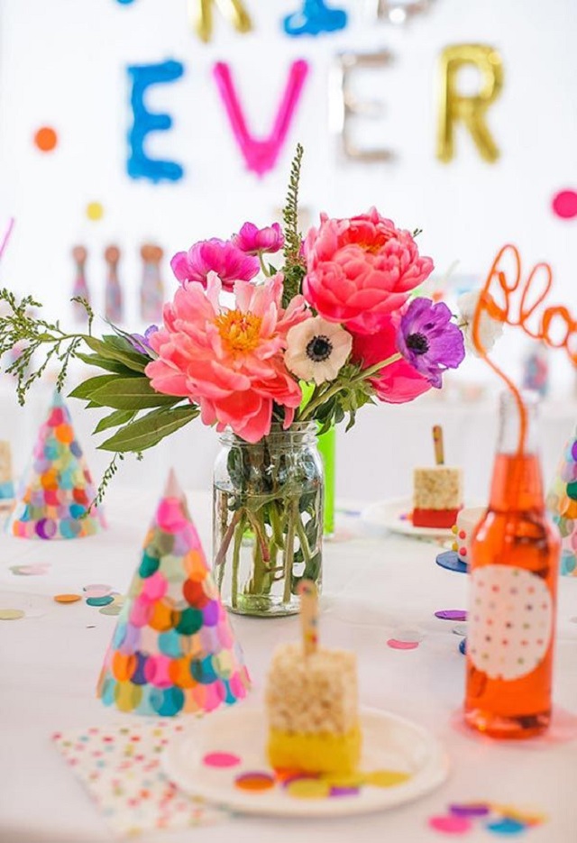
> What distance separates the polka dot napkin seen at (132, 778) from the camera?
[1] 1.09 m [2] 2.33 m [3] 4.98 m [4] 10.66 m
[1] 1.09 m
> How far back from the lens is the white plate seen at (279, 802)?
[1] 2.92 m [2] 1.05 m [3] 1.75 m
[2] 1.05 m
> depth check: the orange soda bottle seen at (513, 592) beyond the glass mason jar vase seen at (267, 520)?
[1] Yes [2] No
[2] No
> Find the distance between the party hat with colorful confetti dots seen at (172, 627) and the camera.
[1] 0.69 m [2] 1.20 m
[2] 1.20 m
